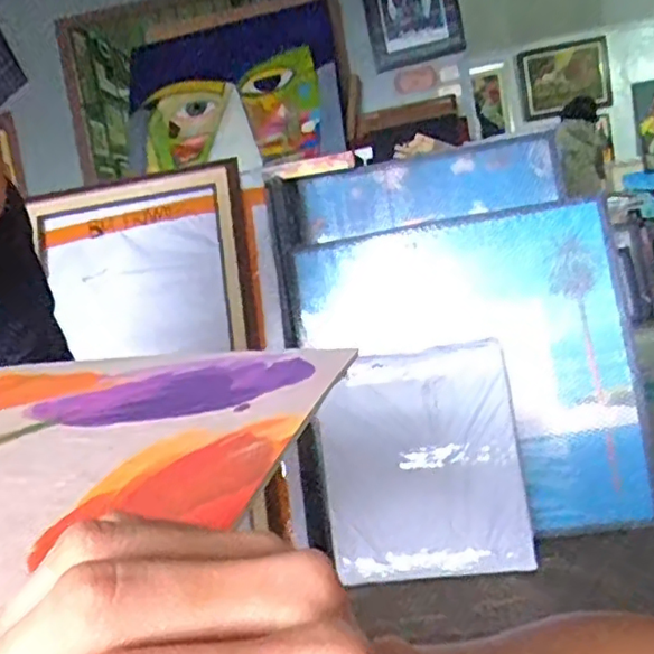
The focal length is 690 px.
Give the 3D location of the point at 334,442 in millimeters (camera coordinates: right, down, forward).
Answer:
(18, 286, 1695)

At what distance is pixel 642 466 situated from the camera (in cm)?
168.9

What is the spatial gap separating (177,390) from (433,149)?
1824 mm

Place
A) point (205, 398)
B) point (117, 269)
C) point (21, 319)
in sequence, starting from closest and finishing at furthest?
point (205, 398) → point (21, 319) → point (117, 269)

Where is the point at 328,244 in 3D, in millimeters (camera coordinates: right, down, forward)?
(5, -225, 1883)

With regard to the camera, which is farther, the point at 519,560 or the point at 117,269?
the point at 117,269

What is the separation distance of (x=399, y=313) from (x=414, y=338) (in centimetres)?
9.1

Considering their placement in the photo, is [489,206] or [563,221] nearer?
[563,221]

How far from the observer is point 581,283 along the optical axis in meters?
1.79

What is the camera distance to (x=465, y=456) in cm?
166.9

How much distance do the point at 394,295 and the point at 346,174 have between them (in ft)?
1.26

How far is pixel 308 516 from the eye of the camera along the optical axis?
1.71 metres

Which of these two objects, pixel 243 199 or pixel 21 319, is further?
pixel 243 199

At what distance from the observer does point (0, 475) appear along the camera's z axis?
0.31 metres

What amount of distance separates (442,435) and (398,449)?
0.377ft

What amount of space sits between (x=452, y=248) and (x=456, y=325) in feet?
0.75

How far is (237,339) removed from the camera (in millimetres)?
1730

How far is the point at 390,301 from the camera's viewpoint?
1948 millimetres

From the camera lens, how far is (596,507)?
5.474 ft

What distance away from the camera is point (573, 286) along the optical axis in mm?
1793

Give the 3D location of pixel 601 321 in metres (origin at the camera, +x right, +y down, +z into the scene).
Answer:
(0.714, -0.013, 1.785)

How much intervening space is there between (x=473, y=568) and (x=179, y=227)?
1.14m

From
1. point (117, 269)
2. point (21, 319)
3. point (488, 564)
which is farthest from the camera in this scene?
point (117, 269)
